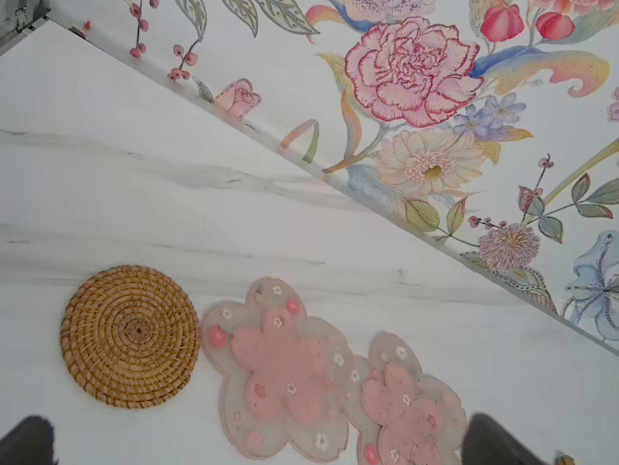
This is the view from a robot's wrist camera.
How far in the gripper's pointing direction does the rattan coaster at pixel (130,333) lie beyond the fingertips, in centimetres? Roughly is fine. Spell it out.
Answer: twenty centimetres
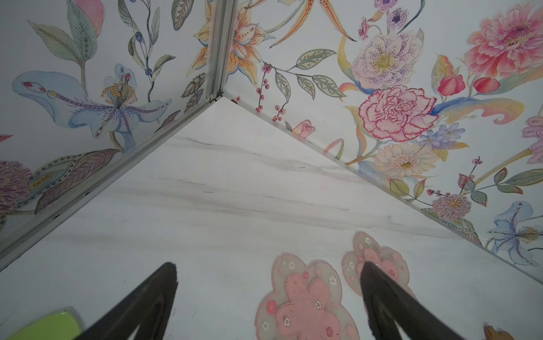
How far in the gripper's pointing direction does the pink flower coaster at pixel (302,310) lie beyond the fingertips, in centimetres? Roughly is fine. Spell it out.
Answer: ten centimetres
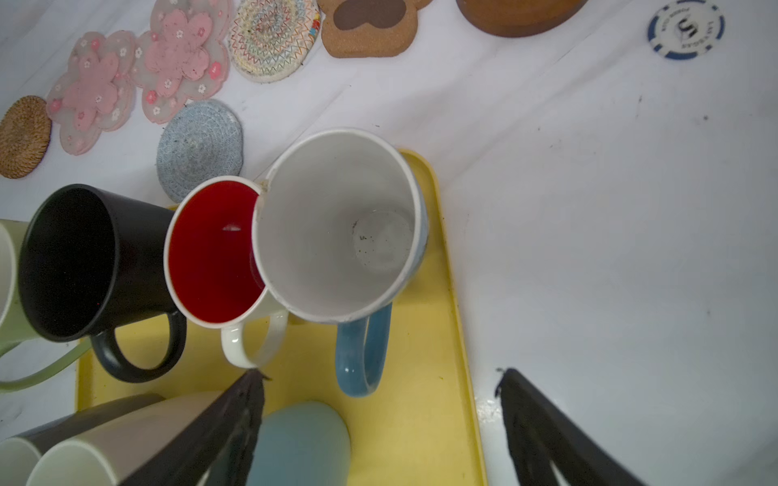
How far in the gripper's pointing direction does the grey speckled woven round coaster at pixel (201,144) lie beyond the fingertips, in centimetres? Roughly is fine. Spell it out.
Answer: twenty-two centimetres
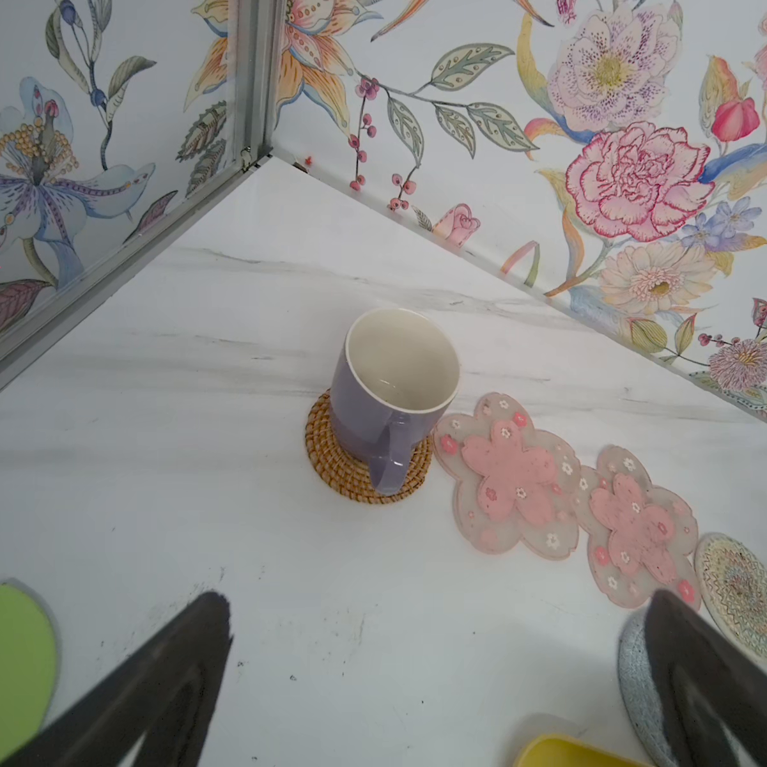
How far in the gripper's pointing direction does the rattan coaster at pixel (343,472) lie beyond the fingertips, in centimetres? Roughly is fine. Spell it out.
Answer: twenty centimetres
